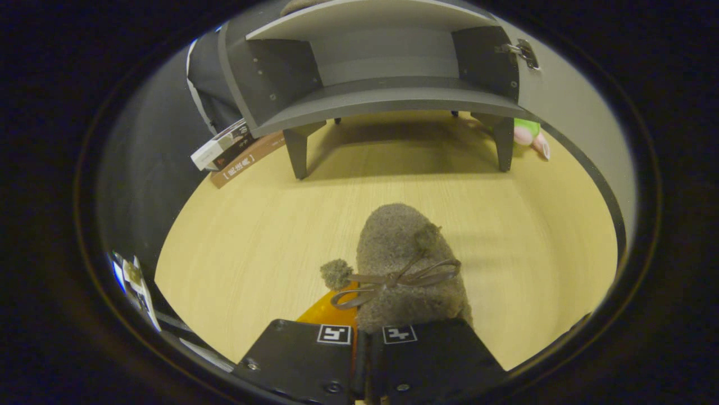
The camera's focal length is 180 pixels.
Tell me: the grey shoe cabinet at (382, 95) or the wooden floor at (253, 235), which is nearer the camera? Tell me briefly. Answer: That would be the grey shoe cabinet.
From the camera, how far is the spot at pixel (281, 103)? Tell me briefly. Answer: It's about 24.0 cm away.
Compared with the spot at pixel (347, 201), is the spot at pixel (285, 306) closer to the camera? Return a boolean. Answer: True
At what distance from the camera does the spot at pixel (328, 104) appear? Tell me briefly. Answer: About 20.9 cm.
